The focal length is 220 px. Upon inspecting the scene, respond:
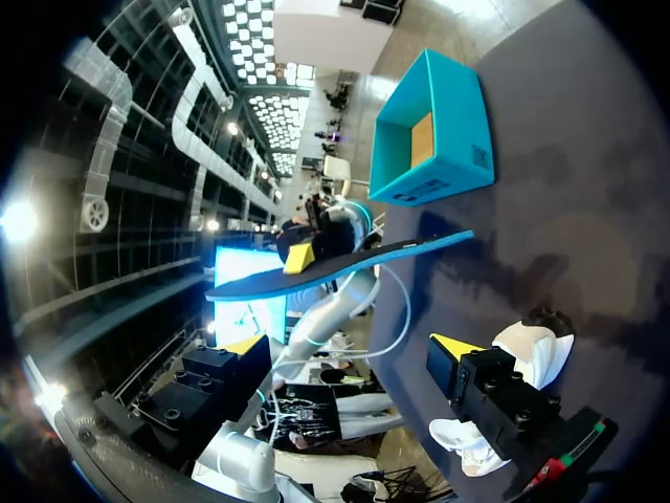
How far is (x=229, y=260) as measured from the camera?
158.7 centimetres

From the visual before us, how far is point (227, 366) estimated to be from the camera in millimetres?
65

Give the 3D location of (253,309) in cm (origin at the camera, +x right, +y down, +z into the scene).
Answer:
(-79.4, 42.9, 166.9)

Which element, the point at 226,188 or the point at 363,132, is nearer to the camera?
the point at 363,132

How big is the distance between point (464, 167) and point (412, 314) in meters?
0.431

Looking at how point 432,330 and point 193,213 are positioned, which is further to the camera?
point 193,213

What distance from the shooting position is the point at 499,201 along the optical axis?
318 millimetres

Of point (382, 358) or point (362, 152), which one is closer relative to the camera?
point (382, 358)

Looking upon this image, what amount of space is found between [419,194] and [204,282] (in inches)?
264.90

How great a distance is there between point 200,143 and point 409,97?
6.281 metres

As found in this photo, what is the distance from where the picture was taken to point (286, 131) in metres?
6.665

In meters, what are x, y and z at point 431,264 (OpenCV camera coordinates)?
(0.209, 0.017, 0.536)

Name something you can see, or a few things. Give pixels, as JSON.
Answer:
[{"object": "insole", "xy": [345, 262]}, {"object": "shoe", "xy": [540, 345]}]

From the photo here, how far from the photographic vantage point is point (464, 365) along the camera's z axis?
3.02 inches

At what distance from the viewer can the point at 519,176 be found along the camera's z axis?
10.52 inches

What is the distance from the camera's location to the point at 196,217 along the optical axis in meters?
5.005

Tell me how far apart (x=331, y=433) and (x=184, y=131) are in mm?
6407

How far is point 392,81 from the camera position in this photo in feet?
9.724
